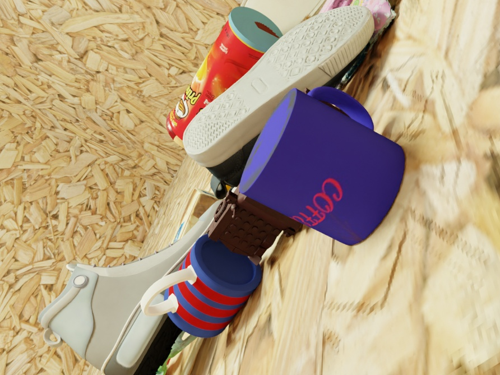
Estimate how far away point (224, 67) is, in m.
0.693
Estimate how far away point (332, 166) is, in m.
0.324
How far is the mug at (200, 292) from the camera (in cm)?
50.9
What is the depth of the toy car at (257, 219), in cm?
46.7
